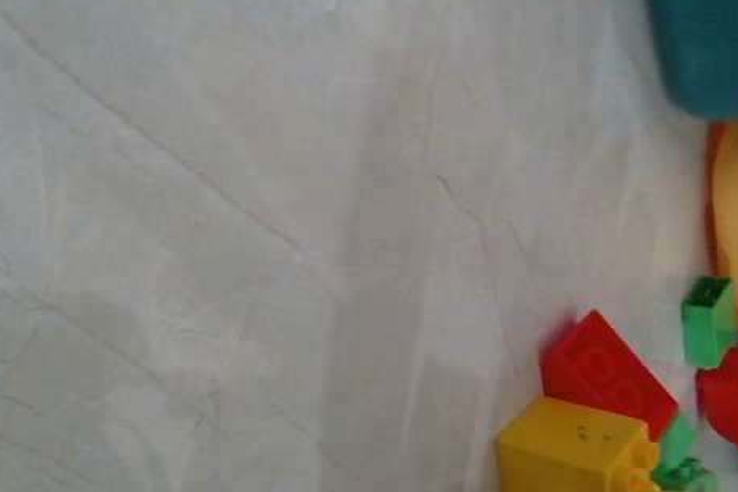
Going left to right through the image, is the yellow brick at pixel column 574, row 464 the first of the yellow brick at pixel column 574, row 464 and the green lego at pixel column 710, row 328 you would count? yes
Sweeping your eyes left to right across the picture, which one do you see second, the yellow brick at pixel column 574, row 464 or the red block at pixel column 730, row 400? the red block
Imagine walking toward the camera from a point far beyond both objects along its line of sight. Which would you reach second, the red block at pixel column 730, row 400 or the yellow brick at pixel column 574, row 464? the yellow brick
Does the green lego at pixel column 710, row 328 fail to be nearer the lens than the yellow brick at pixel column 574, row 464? yes
